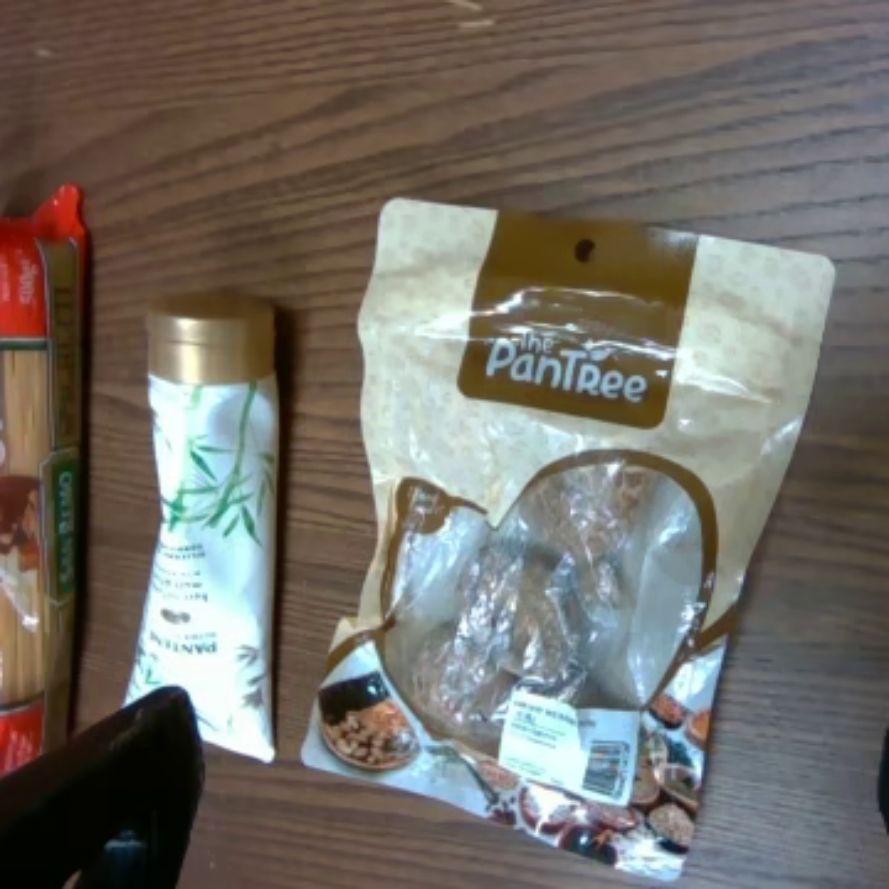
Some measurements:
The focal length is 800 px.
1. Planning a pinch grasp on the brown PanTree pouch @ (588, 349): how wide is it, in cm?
I'd put it at 13.9 cm.
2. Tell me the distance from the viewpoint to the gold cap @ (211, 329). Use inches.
11.7 in or so.
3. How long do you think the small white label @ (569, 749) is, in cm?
4.9 cm end to end.
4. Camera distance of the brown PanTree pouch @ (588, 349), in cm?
26.4 cm or so.
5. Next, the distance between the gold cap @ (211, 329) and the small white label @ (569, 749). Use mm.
202 mm or so.
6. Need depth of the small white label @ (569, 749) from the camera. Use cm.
Estimated at 28.6 cm.
